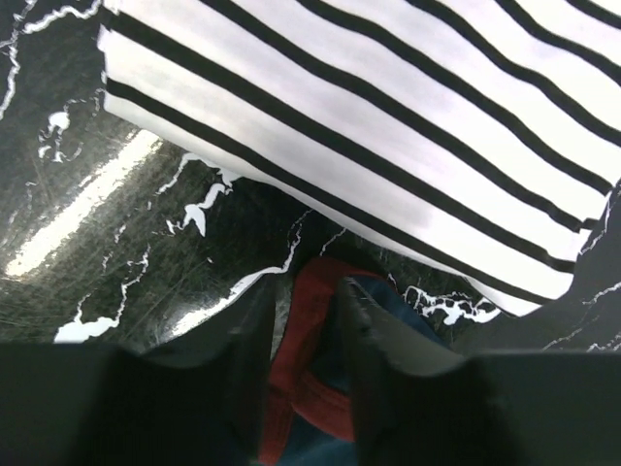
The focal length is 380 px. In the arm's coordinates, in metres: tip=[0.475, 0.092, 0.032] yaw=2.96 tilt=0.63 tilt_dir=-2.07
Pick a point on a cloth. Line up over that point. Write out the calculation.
Cloth: at (449, 128)
Going straight down, the gripper lands at: (301, 275)
Offset right in the picture: about 0.051 m
Offset up in the picture: about 0.060 m
Picture right, in the arm's axes = (cos(yaw), sin(yaw)) = (cos(2.96), sin(2.96)) = (-0.984, 0.181)
Picture up, in the arm's axes = (-sin(yaw), cos(yaw)) = (-0.181, -0.984)
Move = offset right * picture right + offset up * picture up = 0.051 * (-0.984, 0.181) + 0.060 * (-0.181, -0.984) = (-0.061, -0.050) m
New position = tip + move = (0.475, 0.092) + (-0.061, -0.050) = (0.414, 0.042) m
Distance to move = sqrt((-0.061)^2 + (-0.050)^2) = 0.079 m
Lined up already (within 0.02 m)? 0.079 >= 0.02, so no
